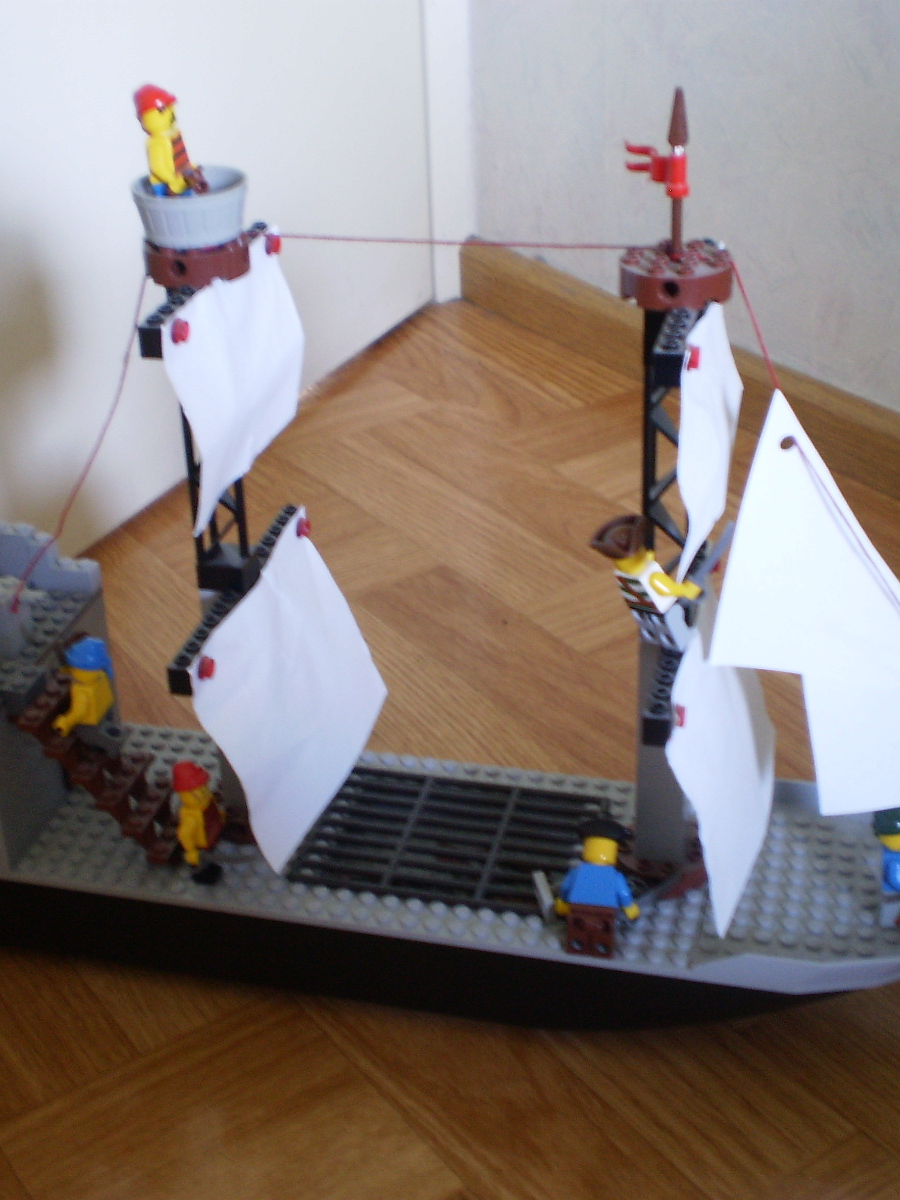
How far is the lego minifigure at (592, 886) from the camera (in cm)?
51.7
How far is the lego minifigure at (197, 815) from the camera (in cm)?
55.4
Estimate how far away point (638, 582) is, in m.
0.485
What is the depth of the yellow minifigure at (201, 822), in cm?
55.4
